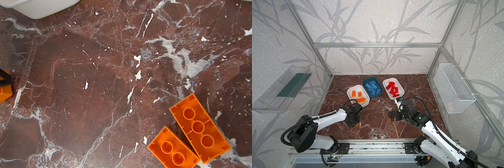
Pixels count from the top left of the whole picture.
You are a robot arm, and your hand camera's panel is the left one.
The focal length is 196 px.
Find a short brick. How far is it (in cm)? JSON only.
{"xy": [173, 153], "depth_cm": 21.5}
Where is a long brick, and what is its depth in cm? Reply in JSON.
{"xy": [199, 127], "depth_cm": 21.4}
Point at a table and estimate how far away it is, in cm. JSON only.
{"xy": [87, 76], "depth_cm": 30.5}
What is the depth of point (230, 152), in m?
0.214
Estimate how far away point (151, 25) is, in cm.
28.1
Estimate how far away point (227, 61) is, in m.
0.234
